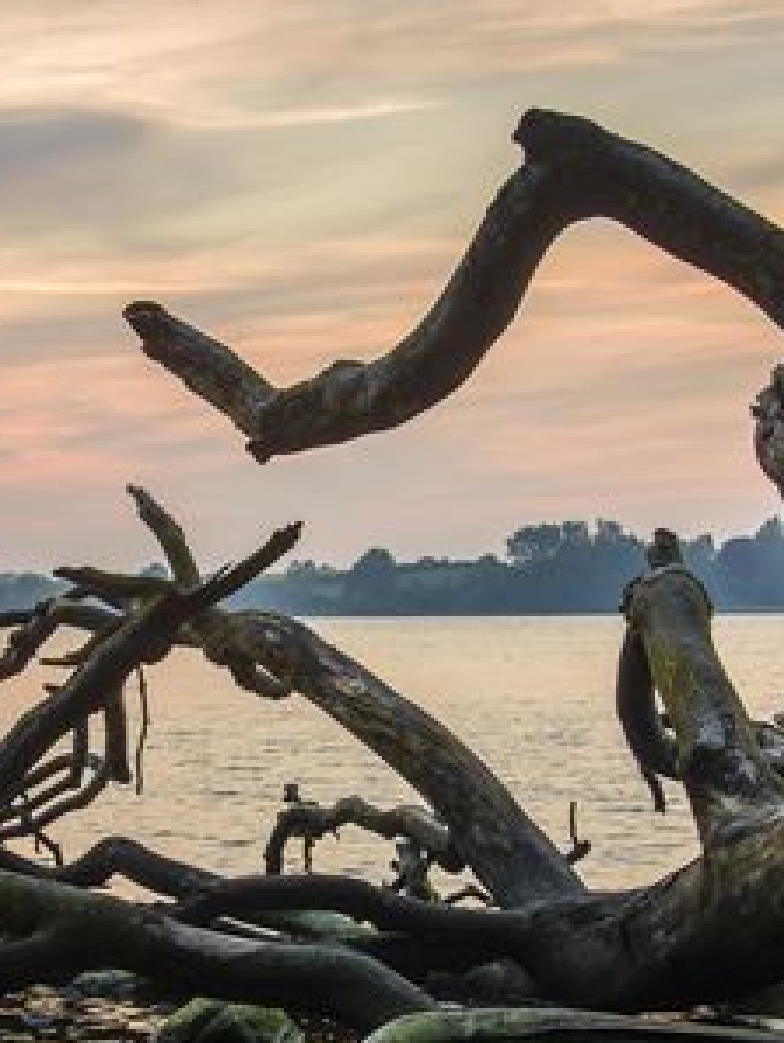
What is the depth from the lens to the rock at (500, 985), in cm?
1156.2
